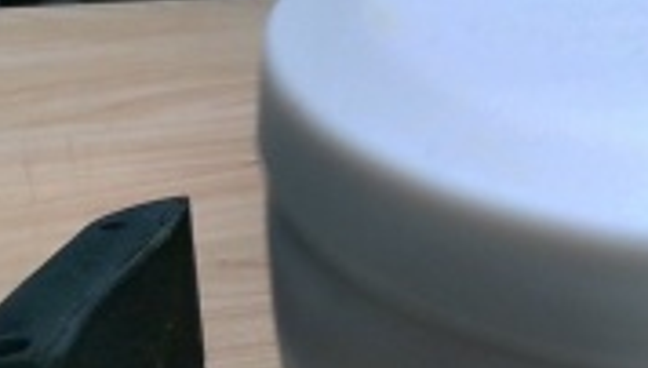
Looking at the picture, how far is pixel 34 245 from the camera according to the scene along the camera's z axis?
0.824ft

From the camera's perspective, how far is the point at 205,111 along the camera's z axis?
326mm

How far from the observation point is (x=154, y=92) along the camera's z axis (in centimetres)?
34.0

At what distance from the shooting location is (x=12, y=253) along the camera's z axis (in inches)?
9.76

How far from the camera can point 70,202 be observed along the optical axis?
0.891 ft

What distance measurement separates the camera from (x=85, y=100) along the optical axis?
0.332 metres

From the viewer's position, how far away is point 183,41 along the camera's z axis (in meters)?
0.385
